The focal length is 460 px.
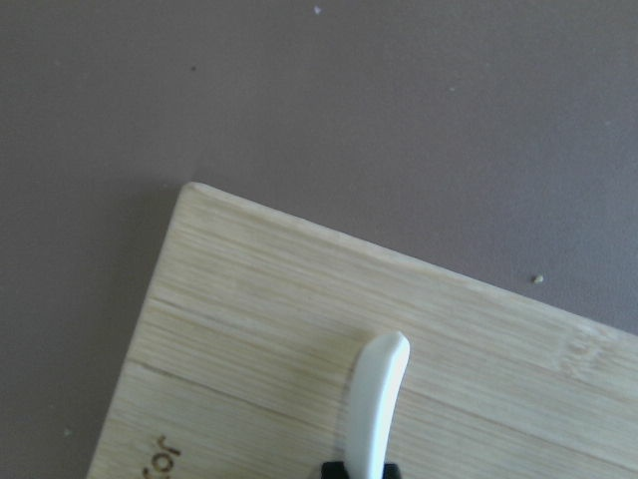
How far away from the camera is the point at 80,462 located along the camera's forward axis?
0.18m

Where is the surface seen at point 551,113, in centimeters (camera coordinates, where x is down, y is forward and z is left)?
(-4.5, 16.5, -8.3)

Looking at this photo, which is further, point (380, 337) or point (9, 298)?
point (9, 298)

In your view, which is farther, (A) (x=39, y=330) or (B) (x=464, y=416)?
(A) (x=39, y=330)

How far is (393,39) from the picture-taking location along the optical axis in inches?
6.52

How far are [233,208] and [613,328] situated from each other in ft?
0.44

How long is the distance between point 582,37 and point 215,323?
16.3 cm

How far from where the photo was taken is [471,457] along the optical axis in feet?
0.51

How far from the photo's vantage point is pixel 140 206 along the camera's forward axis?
0.564ft

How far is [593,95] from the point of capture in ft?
0.54

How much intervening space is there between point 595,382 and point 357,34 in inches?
5.69

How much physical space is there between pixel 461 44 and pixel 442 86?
0.053ft

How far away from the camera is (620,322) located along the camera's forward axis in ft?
0.55

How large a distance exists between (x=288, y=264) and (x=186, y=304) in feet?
0.12

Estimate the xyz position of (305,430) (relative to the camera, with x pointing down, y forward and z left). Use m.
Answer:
(0.065, 0.155, 0.005)

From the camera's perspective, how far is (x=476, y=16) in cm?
16.4

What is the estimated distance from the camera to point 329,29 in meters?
0.17

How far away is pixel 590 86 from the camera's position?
6.44 inches

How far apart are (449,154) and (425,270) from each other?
0.04m

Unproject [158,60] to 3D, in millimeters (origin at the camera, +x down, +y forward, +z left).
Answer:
(-65, 169, 60)
